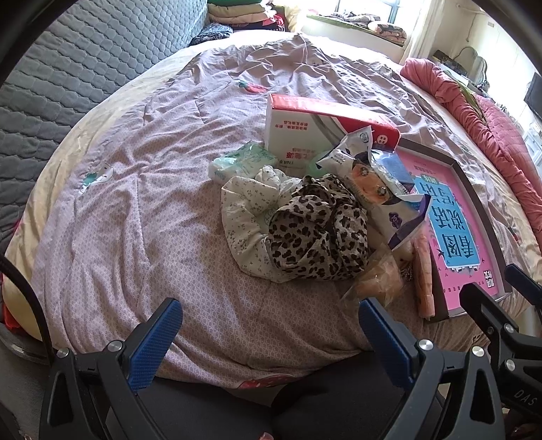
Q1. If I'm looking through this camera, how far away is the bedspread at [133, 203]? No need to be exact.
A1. about 21 cm

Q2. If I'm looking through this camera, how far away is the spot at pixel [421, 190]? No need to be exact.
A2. about 29 cm

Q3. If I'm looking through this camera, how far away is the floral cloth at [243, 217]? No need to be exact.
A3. about 19 cm

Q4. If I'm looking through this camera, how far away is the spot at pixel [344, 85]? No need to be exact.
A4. about 49 cm

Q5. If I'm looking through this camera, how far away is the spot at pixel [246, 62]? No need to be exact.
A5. about 49 cm

